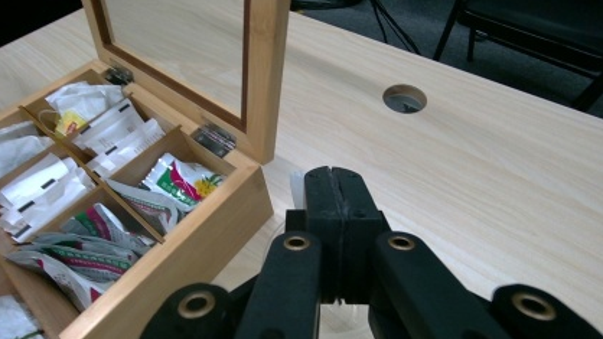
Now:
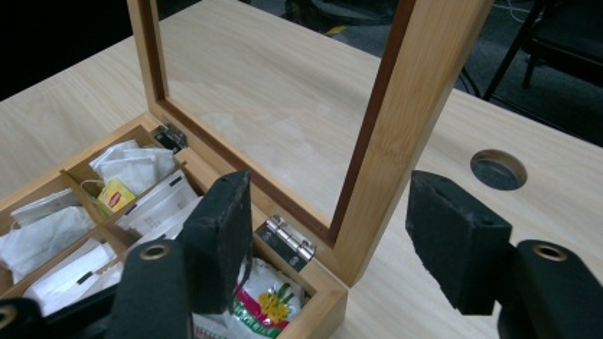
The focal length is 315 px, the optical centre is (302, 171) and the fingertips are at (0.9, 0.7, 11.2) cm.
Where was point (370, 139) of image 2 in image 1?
[250, 26]
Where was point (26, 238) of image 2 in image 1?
out of view
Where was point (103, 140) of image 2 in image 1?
[56, 82]
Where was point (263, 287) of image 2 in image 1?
[198, 176]
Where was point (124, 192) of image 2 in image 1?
[80, 121]
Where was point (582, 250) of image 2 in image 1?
[460, 150]
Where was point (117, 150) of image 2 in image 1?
[71, 88]
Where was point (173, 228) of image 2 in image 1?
[125, 149]
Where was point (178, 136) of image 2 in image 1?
[125, 74]
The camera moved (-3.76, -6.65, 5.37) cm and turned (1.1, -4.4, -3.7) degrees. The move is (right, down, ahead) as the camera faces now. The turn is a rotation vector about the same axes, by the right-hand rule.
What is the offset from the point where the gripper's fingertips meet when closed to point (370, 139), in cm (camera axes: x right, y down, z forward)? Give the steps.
Match in image 1: (250, 26)
Lens distortion: small
With the camera's turn undone = (250, 26) rotated by (-1.1, 4.4, 3.7) degrees = (284, 32)
Shift in y = 32 - 139 = -107 px
Pixels from centre = 32 - 171 = -139 px
Depth = (focal length * move down - pixels from centre * move ahead) / shift = (315 * (-6.65) - (-139) * 5.37) / (-107) = (-2094.75 - (-746.43)) / (-107) = -1348.32 / (-107) = 12.6 cm
Right of the camera = (x - centre x) * depth / focal length = (370 - 302) * 12.6 / 315 = 2.7 cm
Down from the camera = (y - centre y) * depth / focal length = (139 - 171) * 12.6 / 315 = -1.3 cm
Offset = (right, down, depth) - fingertips = (2.7, -1.3, 12.6) - (0.9, 0.7, 11.2) = (1.8, -2.0, 1.4) cm
If I closed now, would that point be between the fingertips? no
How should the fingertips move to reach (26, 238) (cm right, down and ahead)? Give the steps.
Match in image 1: out of view, so can't triangulate
Estimated depth ~ 20.5 cm
Right of the camera ~ -18.1 cm
Down from the camera ~ 4.5 cm
Offset = (right, down, depth) - fingertips = (-18.1, 4.5, 20.5) - (0.9, 0.7, 11.2) = (-19.0, 3.8, 9.3) cm
If I closed now, would that point be between the fingertips? no
